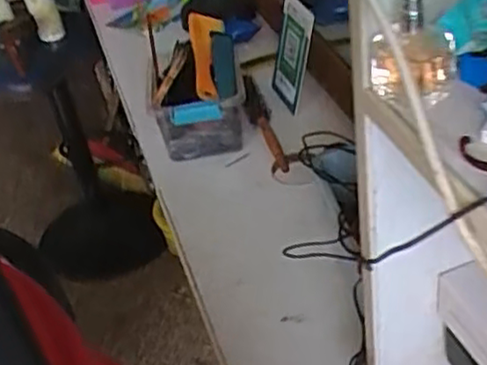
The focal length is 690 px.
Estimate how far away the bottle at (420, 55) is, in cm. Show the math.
Opposite edges: (403, 0), (403, 106)
True span: about 6.6 cm
Span in the image = 106 - 0 = 106 px
Depth = focal length * true span / span in the image = 690 * 6.6 / 106 = 43.0 cm
